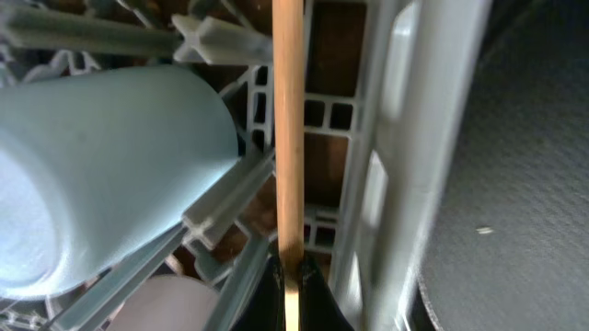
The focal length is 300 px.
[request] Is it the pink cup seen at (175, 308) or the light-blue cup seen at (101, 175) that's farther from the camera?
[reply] The pink cup is the farther one.
